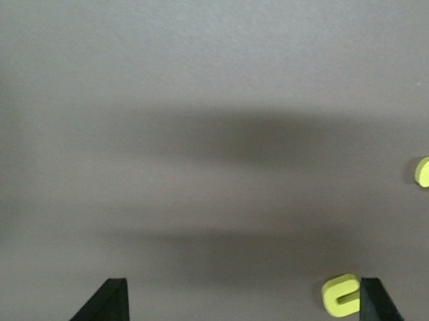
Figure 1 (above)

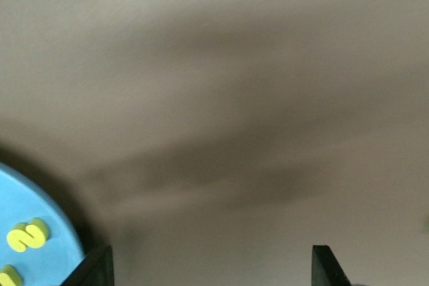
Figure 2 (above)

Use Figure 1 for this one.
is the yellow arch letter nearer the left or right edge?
right
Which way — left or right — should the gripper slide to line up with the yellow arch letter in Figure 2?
left
